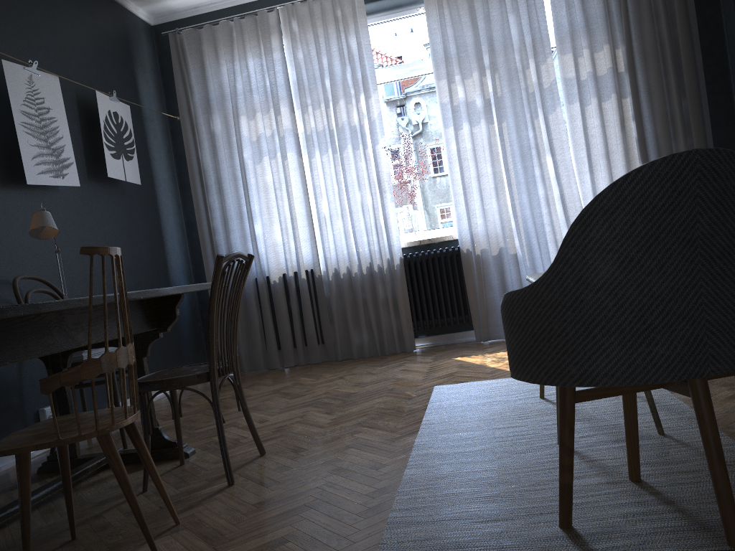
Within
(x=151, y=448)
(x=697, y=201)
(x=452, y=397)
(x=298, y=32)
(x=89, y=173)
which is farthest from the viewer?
(x=298, y=32)

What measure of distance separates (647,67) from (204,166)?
3.39 metres

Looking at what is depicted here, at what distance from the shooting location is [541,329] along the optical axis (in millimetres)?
1422

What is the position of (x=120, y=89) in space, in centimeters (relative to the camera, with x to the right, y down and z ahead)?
(-180, -143, 465)

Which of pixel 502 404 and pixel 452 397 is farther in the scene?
pixel 452 397

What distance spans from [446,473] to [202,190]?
3721mm

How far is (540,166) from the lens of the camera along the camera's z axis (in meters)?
4.57

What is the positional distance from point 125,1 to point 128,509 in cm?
412

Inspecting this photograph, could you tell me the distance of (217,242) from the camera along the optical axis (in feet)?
16.9

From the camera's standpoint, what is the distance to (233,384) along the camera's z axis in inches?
99.4

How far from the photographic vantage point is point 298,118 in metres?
4.92

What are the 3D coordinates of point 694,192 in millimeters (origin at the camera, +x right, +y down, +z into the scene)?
(636, -181, 1238)

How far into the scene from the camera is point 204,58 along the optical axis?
16.6 ft

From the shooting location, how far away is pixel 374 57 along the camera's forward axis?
204 inches

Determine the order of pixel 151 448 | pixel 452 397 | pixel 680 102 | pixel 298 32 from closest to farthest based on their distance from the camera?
pixel 151 448, pixel 452 397, pixel 680 102, pixel 298 32

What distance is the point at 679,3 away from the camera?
4.37 metres

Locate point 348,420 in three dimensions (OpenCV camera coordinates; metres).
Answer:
(-0.09, 0.62, 2.95)

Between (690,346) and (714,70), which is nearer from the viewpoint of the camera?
(690,346)

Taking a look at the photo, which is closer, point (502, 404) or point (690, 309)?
point (690, 309)

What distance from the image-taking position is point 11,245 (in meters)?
3.33

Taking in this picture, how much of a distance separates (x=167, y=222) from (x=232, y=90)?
1.16m

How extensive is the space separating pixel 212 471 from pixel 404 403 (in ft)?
3.37

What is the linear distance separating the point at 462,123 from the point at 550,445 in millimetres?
3085
